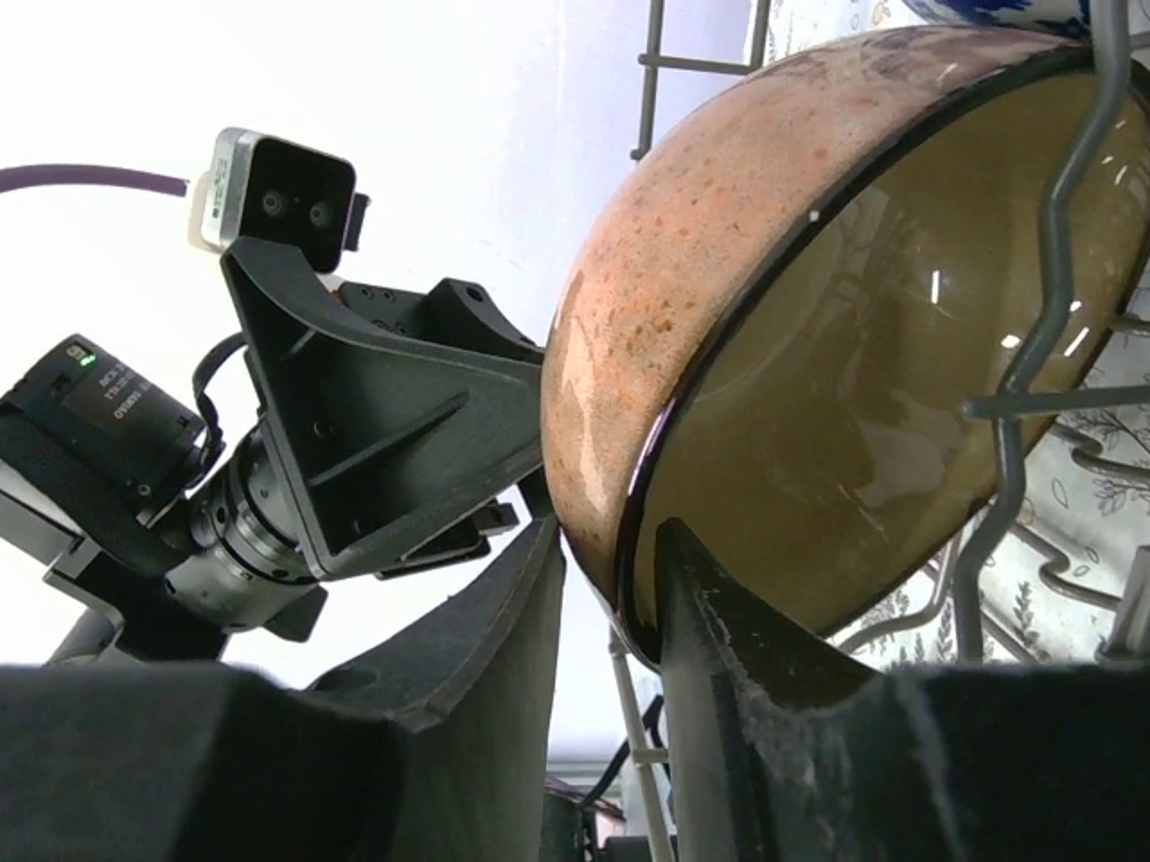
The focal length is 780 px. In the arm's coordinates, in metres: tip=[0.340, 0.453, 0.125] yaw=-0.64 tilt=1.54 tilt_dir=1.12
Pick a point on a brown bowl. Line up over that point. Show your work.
Brown bowl: at (802, 300)
Spot straight below the gripper: (1117, 559)
Error right in the image ≈ -0.004 m
Error up in the image ≈ 0.066 m
Image right, in the arm's axes = (cos(yaw), sin(yaw)) = (cos(-0.64), sin(-0.64)) = (0.802, -0.597)
Image up, in the arm's axes = (-sin(yaw), cos(yaw)) = (0.597, 0.802)
Move = error right × image right + error up × image up = -0.004 × (0.802, -0.597) + 0.066 × (0.597, 0.802) = (0.036, 0.055) m
New position = tip + move = (0.340, 0.453) + (0.036, 0.055) = (0.376, 0.508) m
Distance to move = √(0.036² + 0.055²) = 0.066 m
Lined up already (within 0.02 m)? 0.066 ≥ 0.02, so no
